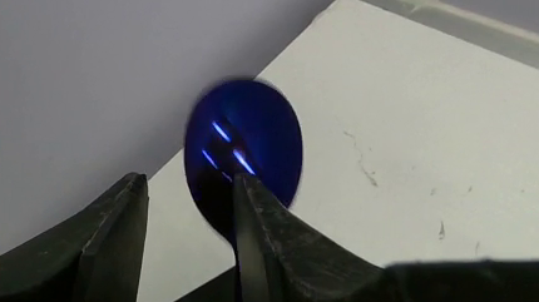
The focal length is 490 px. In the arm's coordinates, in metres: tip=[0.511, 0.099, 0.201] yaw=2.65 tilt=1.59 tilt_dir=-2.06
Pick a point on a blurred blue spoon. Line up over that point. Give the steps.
Blurred blue spoon: at (243, 149)
Spot straight below the gripper: (203, 211)
Error right in the picture ≈ 0.017 m
Error up in the picture ≈ 0.015 m
Picture right, in the arm's axes = (cos(yaw), sin(yaw)) = (cos(2.65), sin(2.65)) = (-0.882, 0.472)
Picture up, in the arm's axes = (-sin(yaw), cos(yaw)) = (-0.472, -0.882)
Move = error right · picture right + error up · picture up = 0.017 · (-0.882, 0.472) + 0.015 · (-0.472, -0.882) = (-0.022, -0.005) m
Target = tip + move = (0.511, 0.099) + (-0.022, -0.005) = (0.489, 0.094) m
Distance to move = √((-0.022)² + (-0.005)²) = 0.023 m
Already lined up (within 0.02 m)? 0.023 ≥ 0.02, so no
